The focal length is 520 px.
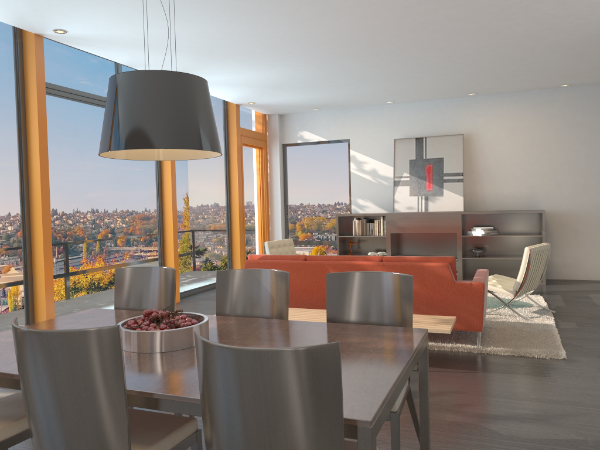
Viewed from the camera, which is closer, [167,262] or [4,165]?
[4,165]

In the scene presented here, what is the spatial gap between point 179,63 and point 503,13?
12.3ft

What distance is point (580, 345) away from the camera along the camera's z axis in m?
4.72

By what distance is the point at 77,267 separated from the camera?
19.5 ft

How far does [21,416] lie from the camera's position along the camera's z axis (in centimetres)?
221

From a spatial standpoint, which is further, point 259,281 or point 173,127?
point 259,281

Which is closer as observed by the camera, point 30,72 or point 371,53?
point 30,72

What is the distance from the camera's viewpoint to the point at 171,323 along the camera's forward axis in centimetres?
244

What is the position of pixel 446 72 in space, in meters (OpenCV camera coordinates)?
(2.06, -2.07, 7.30)

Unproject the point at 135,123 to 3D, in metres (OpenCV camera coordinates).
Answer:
(-0.70, -0.41, 2.21)

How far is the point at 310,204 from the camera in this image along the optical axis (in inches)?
404

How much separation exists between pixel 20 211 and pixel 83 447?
4204mm

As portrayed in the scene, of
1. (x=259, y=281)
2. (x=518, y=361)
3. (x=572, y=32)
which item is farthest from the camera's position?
(x=572, y=32)

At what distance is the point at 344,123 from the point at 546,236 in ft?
13.4

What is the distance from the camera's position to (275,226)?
1035cm

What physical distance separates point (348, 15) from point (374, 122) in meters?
4.78

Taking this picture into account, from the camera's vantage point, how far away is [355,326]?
270cm

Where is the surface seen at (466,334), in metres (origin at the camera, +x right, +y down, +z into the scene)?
(1.63, 1.12, 5.09)

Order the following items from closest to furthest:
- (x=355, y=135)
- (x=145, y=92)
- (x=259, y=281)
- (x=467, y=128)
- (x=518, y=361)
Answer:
1. (x=145, y=92)
2. (x=259, y=281)
3. (x=518, y=361)
4. (x=467, y=128)
5. (x=355, y=135)

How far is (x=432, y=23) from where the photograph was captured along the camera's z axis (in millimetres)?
5260

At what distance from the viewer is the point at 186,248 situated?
26.2ft

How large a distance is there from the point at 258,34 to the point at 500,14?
2.41 metres

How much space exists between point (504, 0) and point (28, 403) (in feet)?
15.8
